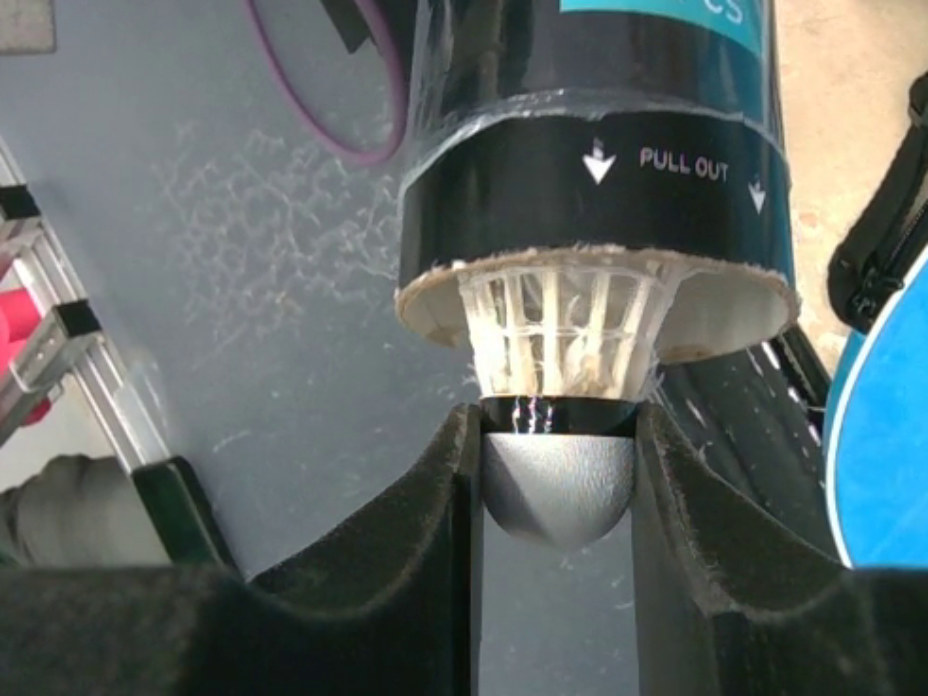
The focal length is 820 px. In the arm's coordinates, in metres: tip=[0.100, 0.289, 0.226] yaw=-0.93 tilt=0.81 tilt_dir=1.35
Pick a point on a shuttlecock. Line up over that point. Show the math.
Shuttlecock: at (569, 313)
Spot straight below the gripper: (870, 230)
Offset right in the image ≈ 0.011 m, after correcting for the viewing angle (in raw pixels, the point is left of the landing spot)
Offset up in the image ≈ 0.024 m, after correcting for the viewing angle (in raw pixels, the point is below the landing spot)
Image right, in the arm's axes = (cos(yaw), sin(yaw)) = (cos(-0.93), sin(-0.93)) = (0.598, -0.802)
Image up, in the arm's axes = (-sin(yaw), cos(yaw)) = (0.802, 0.598)
Move = offset right × image right + offset up × image up = 0.011 × (0.598, -0.802) + 0.024 × (0.802, 0.598) = (0.026, 0.006) m
Goal = tip + move = (0.100, 0.289) + (0.026, 0.006) = (0.126, 0.295) m
Length of the move = √(0.026² + 0.006²) = 0.027 m
Already lined up (within 0.02 m)? 0.027 ≥ 0.02, so no
